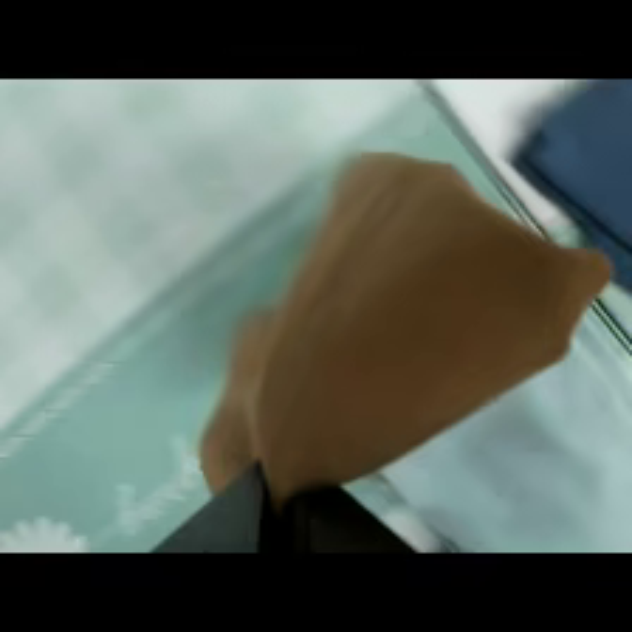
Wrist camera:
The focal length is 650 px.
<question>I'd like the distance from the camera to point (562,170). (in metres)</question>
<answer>It's 0.486 metres away.</answer>
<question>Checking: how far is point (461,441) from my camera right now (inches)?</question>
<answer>Depth: 20.0 inches.</answer>
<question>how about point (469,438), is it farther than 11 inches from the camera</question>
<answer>yes</answer>
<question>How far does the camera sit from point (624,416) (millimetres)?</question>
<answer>Looks like 493 millimetres.</answer>
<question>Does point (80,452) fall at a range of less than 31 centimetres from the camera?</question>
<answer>no</answer>
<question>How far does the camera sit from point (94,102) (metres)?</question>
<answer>Roughly 0.553 metres.</answer>
